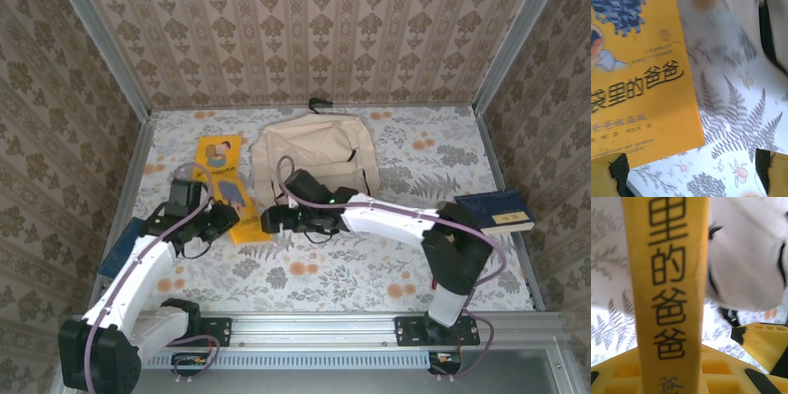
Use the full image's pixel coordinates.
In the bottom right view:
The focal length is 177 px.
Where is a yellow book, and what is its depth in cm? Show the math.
Position in the image: (666, 266)
Opposite edges: (632, 284), (704, 284)
Span in pixels = 704 - 632 = 72 px
Actual span ≈ 1.9 cm
Depth = focal length × actual span / span in pixels = 177 × 1.9 / 72 = 4.7 cm
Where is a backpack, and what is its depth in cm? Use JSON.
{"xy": [748, 253], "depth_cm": 31.5}
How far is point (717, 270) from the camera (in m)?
0.246
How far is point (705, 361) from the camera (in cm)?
7.1
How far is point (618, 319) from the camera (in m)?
0.205
